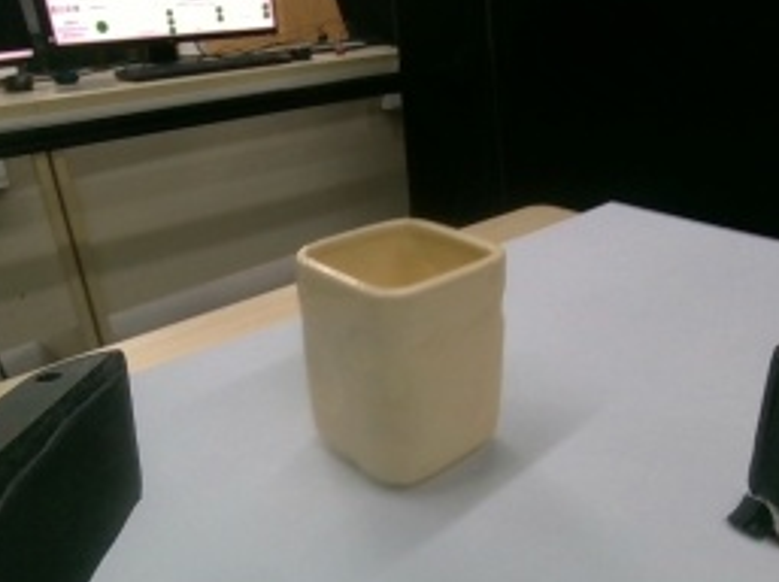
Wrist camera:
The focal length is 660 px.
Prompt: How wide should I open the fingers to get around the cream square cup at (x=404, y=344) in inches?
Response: I'd say 4 inches.

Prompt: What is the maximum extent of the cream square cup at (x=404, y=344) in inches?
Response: 5 inches.

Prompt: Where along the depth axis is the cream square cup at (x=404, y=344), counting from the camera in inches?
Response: Maybe 11 inches.

